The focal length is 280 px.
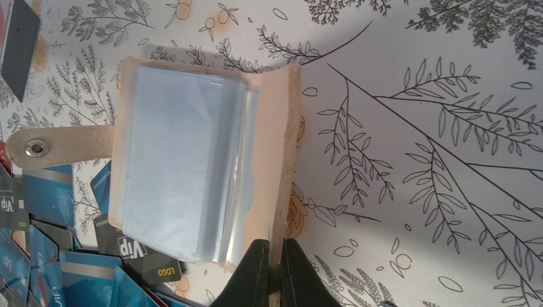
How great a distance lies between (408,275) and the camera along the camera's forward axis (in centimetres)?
10.6

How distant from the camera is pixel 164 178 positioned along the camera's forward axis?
14.4cm

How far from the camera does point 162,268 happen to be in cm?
17.3

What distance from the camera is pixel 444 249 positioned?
10.0 cm

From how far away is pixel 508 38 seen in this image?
87mm

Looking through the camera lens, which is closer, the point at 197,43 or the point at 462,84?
the point at 462,84

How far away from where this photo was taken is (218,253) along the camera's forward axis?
14.1 cm

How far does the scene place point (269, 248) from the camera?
8.8cm

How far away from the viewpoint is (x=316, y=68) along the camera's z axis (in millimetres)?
118

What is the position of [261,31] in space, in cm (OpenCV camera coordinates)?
(-0.5, -5.9, 13.0)

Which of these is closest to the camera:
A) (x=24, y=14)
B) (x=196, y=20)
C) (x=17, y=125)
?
(x=196, y=20)

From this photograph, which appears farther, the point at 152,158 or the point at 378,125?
the point at 152,158

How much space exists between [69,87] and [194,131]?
0.16 meters

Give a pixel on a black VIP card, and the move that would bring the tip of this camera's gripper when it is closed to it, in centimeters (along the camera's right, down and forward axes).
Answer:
(137, 256), offset (-9.3, 3.4, 9.0)

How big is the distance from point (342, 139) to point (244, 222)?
60mm

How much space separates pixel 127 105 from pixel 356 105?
0.391 feet

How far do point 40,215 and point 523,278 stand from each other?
0.34m

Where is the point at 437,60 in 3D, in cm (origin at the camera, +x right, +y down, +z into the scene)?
(5.8, -3.4, 9.6)
